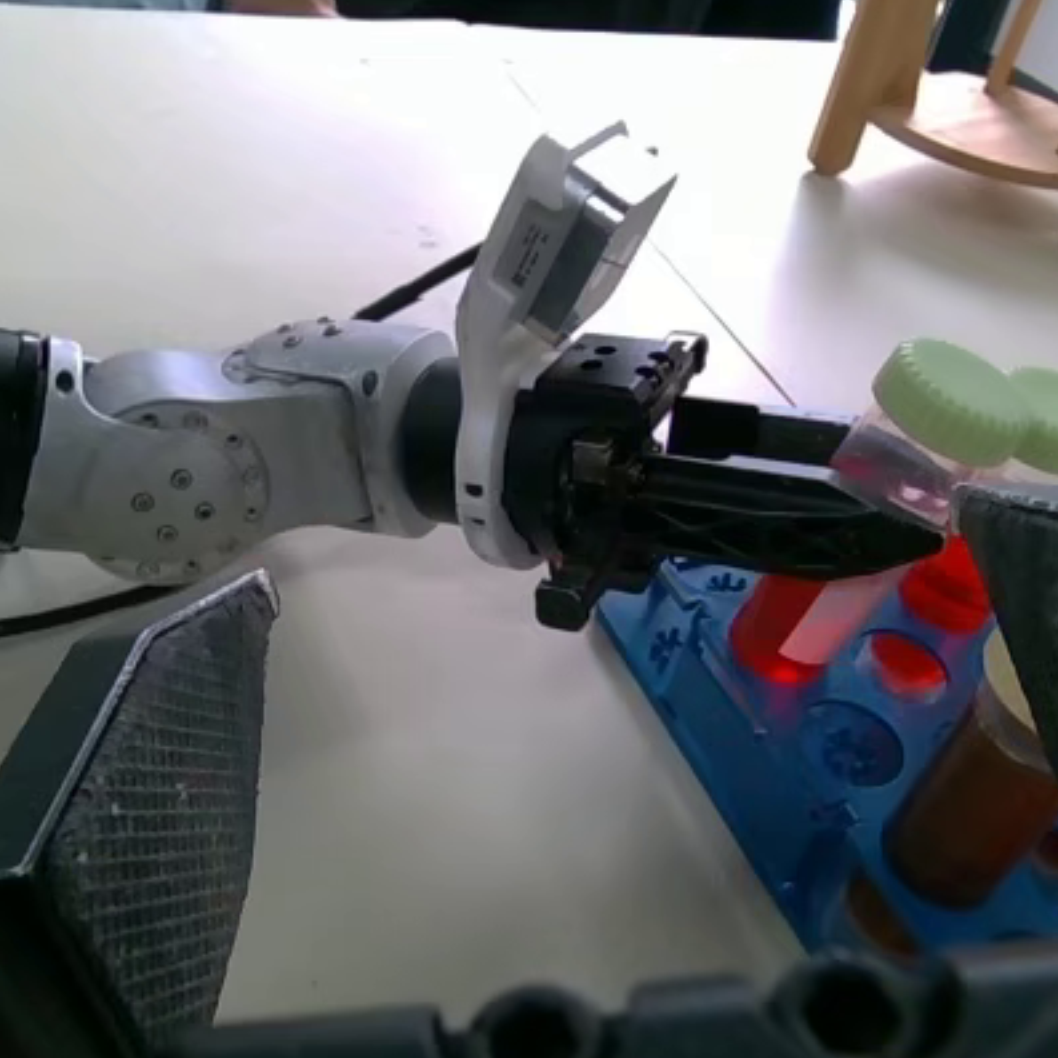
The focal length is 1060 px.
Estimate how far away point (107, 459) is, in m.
0.256
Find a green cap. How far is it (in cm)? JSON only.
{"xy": [942, 393], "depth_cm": 22.6}
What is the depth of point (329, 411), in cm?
27.1
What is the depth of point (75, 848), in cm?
6.6
